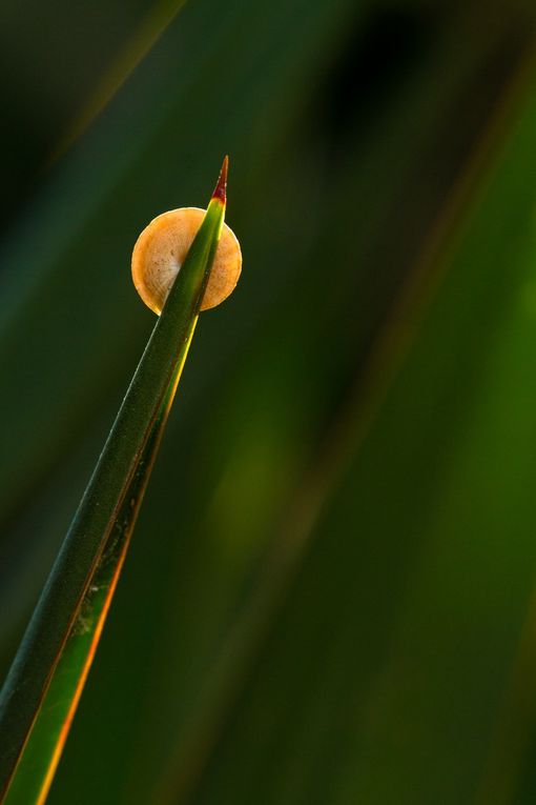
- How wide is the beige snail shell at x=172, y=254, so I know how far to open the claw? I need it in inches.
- 0.6 in
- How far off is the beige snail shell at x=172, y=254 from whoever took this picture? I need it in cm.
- 18.2 cm
